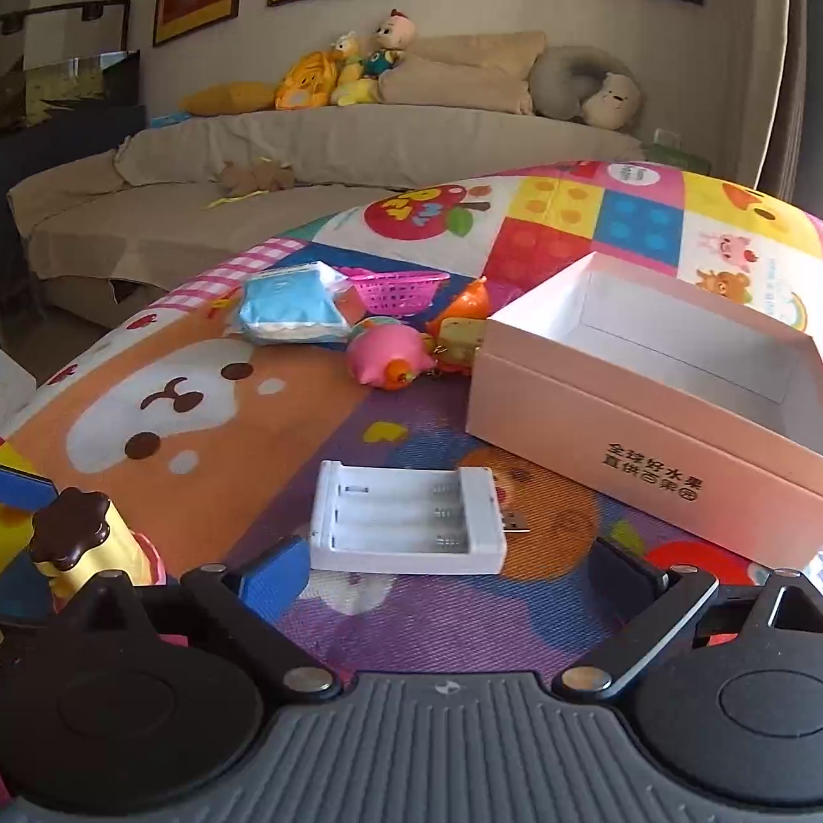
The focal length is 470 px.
### Pulling the pink box located at (657,392) to centre it in the picture: is the trailing edge its right or left side?
[A] right
[B] left
A

### After spinning the image a half circle, would the pink box located at (657,392) lie left or right of centre?
[A] right
[B] left
B

